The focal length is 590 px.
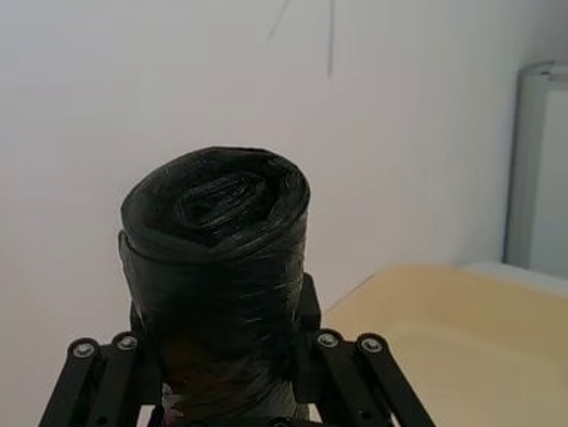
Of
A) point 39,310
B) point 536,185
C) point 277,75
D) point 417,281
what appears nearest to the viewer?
point 39,310

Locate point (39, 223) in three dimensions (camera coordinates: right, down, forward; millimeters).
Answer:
(-141, 6, 325)

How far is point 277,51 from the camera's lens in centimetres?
45.5

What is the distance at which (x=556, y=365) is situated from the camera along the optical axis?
589mm

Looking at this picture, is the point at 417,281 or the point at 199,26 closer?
the point at 199,26

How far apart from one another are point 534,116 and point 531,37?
0.350 ft

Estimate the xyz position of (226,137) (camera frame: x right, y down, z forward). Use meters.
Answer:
(-0.043, -0.055, 0.431)

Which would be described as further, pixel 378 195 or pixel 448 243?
pixel 448 243

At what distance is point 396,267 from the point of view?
0.65 meters

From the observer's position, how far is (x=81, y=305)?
1.174ft

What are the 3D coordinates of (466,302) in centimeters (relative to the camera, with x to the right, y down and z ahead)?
(18.6, 9.3, 63.1)

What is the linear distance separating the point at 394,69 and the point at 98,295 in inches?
14.59

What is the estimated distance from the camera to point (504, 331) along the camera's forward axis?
2.017 ft

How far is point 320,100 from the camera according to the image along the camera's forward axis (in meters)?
0.51

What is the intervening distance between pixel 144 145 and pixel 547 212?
2.190 feet

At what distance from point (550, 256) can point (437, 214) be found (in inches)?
9.83

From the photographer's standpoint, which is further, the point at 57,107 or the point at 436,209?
the point at 436,209

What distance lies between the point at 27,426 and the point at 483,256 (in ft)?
2.26

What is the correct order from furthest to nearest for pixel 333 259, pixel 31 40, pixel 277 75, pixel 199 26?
pixel 333 259 > pixel 277 75 > pixel 199 26 > pixel 31 40

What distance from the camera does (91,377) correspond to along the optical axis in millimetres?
137

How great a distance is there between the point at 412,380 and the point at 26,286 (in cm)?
40.4

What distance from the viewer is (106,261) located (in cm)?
36.7

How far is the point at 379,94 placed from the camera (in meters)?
0.58
